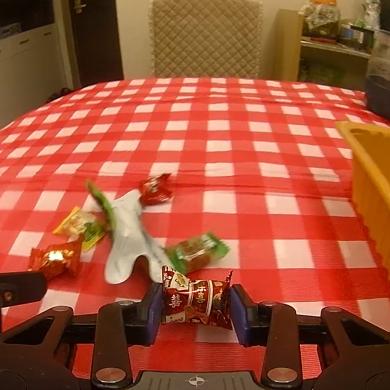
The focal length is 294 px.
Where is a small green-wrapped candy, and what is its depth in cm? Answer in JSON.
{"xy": [197, 253], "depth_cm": 19.6}
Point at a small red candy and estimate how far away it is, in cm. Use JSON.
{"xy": [156, 189], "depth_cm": 24.8}
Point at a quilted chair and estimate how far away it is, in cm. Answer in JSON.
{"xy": [206, 36], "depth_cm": 94.9}
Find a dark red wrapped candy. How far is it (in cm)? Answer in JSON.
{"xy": [197, 302], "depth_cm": 13.6}
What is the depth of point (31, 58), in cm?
202.4
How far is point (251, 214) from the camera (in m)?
0.240
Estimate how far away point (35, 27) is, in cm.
203.1
